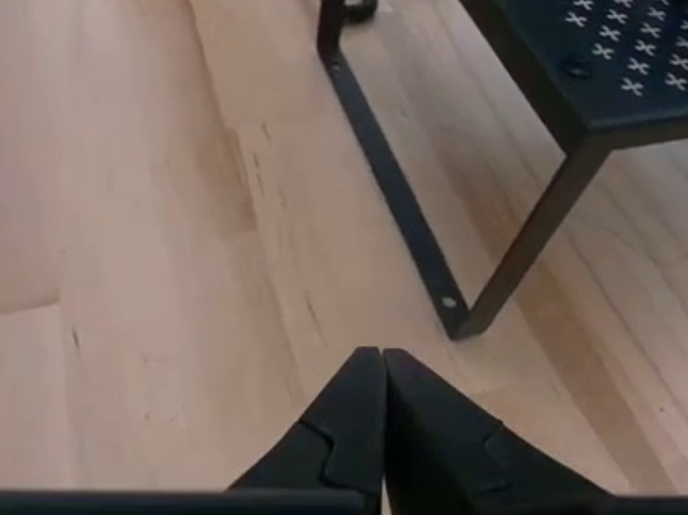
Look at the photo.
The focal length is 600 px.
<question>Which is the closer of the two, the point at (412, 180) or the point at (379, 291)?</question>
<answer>The point at (379, 291)</answer>
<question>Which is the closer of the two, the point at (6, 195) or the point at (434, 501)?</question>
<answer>The point at (434, 501)</answer>
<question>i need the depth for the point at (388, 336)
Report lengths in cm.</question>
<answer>27.1 centimeters</answer>
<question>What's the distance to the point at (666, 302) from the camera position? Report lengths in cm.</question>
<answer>30.5 centimeters</answer>
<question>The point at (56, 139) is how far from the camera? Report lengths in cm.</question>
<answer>30.8 centimeters</answer>
